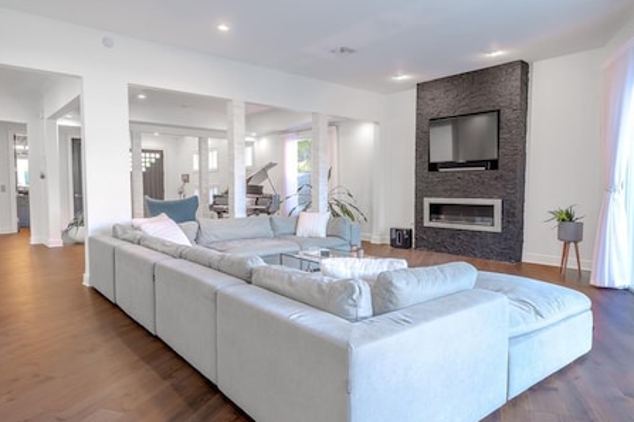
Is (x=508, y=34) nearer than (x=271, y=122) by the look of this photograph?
Yes

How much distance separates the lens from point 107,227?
455 centimetres

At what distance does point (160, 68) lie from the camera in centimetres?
484

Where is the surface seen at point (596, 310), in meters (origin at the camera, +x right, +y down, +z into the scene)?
(2.57, 0.91, 3.69)

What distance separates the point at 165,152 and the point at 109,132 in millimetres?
7867

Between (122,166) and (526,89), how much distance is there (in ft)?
18.5

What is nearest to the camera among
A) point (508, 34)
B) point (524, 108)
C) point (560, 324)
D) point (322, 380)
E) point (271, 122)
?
point (322, 380)

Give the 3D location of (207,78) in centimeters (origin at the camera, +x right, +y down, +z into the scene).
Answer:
(-149, -181, 530)

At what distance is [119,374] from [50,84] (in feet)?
19.4

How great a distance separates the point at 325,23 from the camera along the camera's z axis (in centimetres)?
421

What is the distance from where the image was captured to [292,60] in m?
5.53

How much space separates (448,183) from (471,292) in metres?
4.82

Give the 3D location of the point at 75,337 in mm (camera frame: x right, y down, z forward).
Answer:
(-1824, 957, 2990)

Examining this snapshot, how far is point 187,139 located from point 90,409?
10.9 m

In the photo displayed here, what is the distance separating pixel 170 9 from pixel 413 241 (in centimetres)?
527

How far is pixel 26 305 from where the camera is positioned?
147 inches

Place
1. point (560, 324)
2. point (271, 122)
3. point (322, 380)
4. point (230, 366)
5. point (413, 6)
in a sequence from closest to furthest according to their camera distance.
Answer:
point (322, 380) < point (230, 366) < point (560, 324) < point (413, 6) < point (271, 122)

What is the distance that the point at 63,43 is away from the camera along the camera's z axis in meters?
4.10

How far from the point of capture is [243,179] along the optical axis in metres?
5.80

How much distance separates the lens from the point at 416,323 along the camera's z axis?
63.2 inches

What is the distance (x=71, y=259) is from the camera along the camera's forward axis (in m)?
5.94

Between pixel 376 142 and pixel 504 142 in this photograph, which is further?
pixel 376 142
